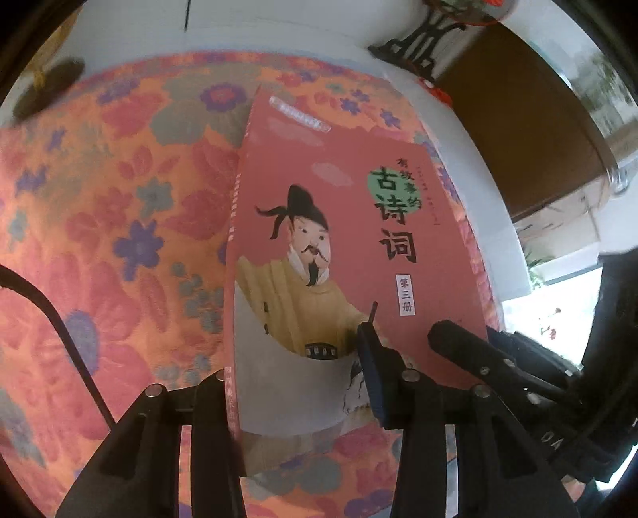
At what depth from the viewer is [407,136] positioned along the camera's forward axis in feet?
0.743

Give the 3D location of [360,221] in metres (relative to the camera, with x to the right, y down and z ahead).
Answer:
(0.026, -0.026, 0.142)

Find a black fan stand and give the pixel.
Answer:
(423, 40)

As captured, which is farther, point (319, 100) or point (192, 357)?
point (319, 100)

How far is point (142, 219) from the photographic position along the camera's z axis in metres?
0.117

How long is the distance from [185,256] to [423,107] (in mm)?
376

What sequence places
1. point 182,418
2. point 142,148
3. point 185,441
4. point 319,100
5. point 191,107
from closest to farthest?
point 182,418 → point 185,441 → point 142,148 → point 191,107 → point 319,100

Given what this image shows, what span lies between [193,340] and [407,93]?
0.410 m

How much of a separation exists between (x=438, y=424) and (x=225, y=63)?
314mm

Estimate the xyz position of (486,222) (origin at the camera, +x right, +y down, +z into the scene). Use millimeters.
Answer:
(214, -54, 251)

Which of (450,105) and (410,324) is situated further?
(450,105)

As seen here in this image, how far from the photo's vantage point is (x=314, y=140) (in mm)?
152

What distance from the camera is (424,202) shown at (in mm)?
167

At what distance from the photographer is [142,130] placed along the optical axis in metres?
0.128

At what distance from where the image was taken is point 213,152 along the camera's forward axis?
5.67 inches

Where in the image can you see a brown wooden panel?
(518, 132)

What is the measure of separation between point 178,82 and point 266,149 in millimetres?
145

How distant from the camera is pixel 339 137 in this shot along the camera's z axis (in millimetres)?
167

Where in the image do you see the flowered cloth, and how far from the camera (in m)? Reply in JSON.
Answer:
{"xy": [120, 239], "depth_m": 0.109}

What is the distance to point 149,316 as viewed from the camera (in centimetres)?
10.7

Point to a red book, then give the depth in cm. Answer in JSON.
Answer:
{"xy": [339, 223], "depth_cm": 13.5}
